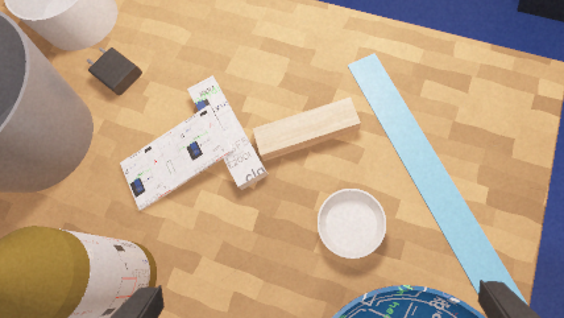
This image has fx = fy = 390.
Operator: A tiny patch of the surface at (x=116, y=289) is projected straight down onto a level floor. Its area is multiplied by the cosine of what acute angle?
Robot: approximately 90 degrees
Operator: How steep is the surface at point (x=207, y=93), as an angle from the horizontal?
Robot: approximately 0 degrees
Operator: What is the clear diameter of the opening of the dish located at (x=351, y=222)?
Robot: approximately 60 mm
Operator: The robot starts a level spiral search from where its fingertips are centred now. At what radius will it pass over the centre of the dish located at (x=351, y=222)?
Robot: approximately 55 mm
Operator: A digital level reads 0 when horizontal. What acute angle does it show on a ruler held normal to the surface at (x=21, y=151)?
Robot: approximately 10 degrees
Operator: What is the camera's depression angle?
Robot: approximately 71 degrees
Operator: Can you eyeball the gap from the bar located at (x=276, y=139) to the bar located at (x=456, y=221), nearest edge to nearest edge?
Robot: approximately 19 mm
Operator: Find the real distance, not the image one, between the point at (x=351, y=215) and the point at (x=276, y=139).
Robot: approximately 106 mm
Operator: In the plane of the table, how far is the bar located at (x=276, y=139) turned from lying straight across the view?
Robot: approximately 16 degrees
